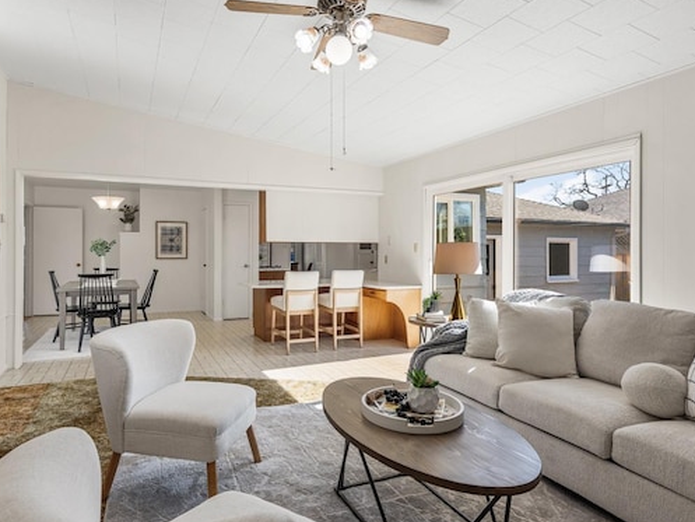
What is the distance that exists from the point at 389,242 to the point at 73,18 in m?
4.60

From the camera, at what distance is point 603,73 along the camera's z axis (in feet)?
10.8

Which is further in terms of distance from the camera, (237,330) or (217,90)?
(237,330)

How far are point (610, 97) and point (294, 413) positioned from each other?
3.34 m

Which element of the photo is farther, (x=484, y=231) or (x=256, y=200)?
(x=256, y=200)

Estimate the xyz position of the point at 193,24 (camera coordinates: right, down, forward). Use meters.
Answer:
(-1.09, -1.67, 3.14)

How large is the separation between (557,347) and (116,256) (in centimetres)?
804

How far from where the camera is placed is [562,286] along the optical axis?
408cm

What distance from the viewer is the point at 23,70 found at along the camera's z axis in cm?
410

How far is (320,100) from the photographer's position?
441 centimetres

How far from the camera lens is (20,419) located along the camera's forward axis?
3087 millimetres

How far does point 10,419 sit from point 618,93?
197 inches

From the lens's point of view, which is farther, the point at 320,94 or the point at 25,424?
the point at 320,94

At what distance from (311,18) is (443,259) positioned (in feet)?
7.57

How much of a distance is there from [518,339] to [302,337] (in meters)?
3.64

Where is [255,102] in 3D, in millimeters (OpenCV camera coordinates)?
(-945, -1605, 4569)

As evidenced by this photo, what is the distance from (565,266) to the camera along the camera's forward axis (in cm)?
410

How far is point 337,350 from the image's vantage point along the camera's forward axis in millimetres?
5566

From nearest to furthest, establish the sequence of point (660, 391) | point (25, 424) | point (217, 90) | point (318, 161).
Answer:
point (660, 391)
point (25, 424)
point (217, 90)
point (318, 161)

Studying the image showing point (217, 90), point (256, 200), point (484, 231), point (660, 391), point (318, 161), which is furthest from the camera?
point (256, 200)

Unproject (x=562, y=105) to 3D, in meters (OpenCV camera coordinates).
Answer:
(1.75, -1.28, 3.89)

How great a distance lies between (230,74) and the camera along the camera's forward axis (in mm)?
3977

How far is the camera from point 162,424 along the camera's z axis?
2067mm
